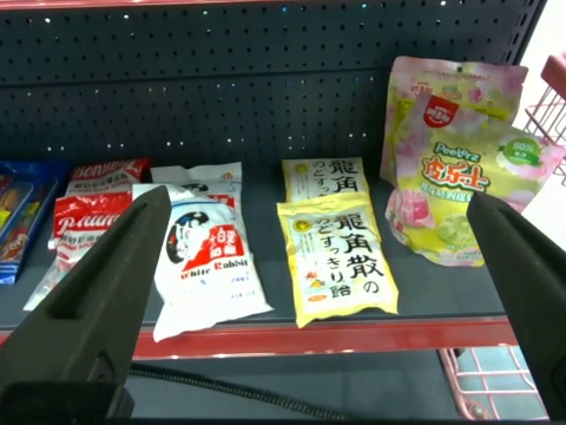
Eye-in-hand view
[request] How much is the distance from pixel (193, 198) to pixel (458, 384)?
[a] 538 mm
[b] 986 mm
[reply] a
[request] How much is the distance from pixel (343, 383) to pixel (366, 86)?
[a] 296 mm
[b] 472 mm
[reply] b
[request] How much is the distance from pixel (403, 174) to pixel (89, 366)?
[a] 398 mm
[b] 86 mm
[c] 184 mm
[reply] a
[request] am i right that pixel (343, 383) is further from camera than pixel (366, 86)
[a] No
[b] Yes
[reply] b
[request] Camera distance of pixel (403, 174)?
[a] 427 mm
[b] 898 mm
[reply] a
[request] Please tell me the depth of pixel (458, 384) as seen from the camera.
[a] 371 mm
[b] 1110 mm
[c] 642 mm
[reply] c
